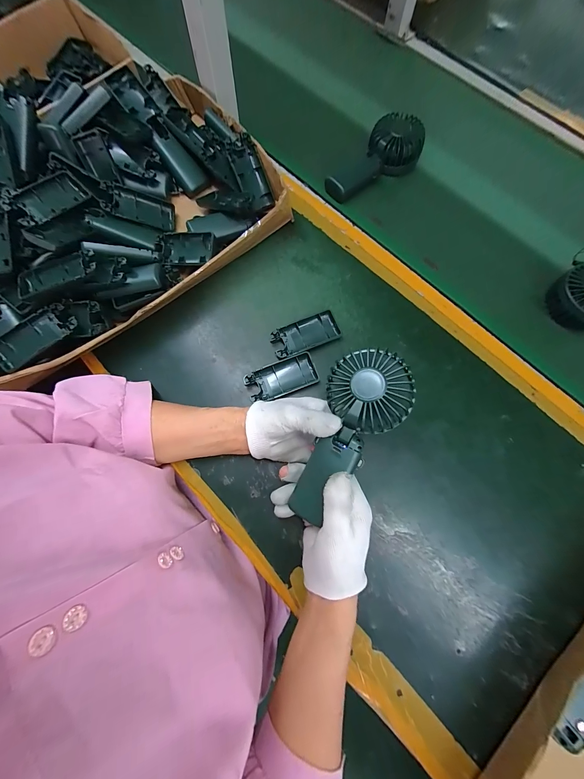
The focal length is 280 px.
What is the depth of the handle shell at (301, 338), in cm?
39.3
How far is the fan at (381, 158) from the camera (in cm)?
45.7
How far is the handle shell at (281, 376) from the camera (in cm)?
37.9
